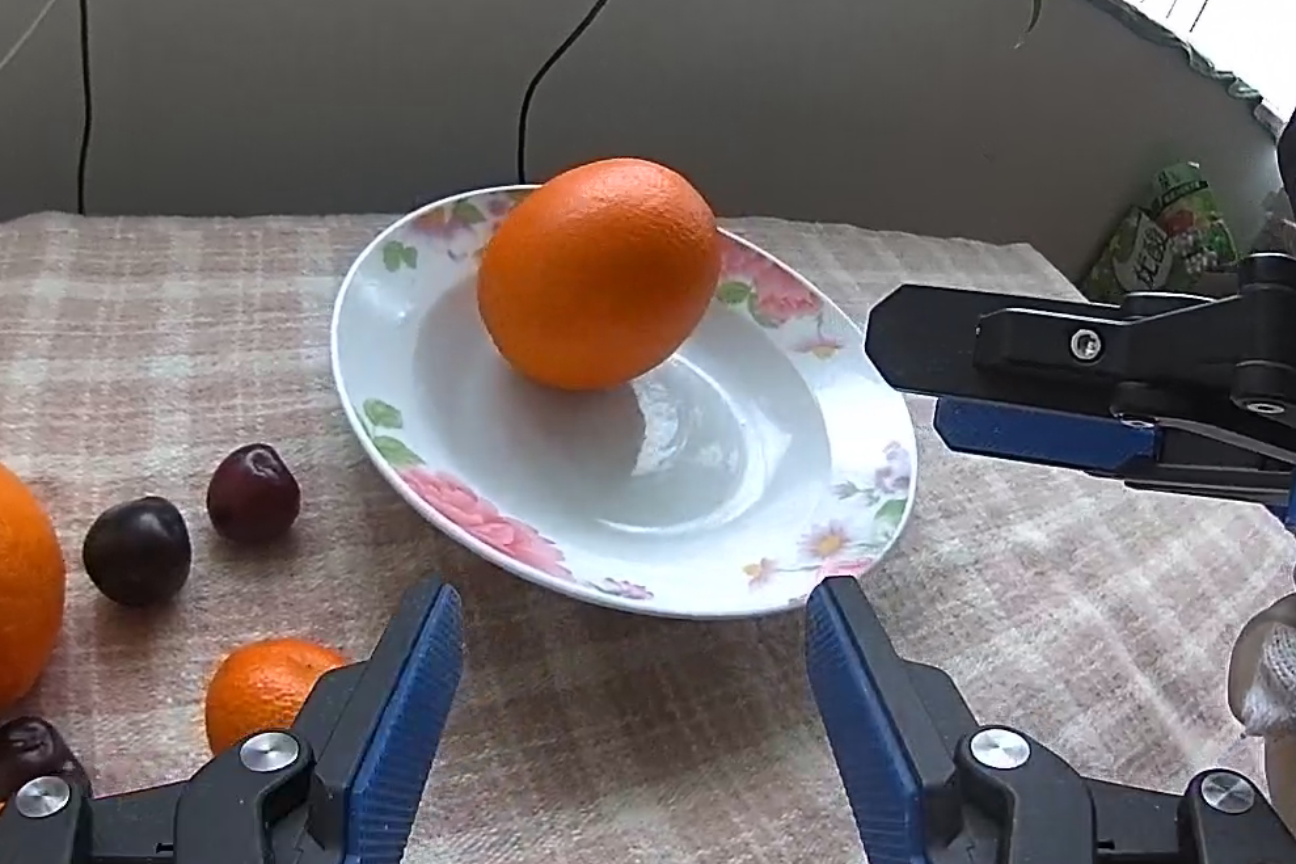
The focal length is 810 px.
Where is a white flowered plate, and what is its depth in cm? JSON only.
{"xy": [389, 435], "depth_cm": 19.0}
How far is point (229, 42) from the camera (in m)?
0.33
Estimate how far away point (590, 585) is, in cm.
17.2
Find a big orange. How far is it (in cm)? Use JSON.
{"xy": [599, 274], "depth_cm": 22.7}
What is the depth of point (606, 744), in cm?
17.9
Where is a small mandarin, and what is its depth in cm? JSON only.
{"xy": [265, 691], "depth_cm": 13.2}
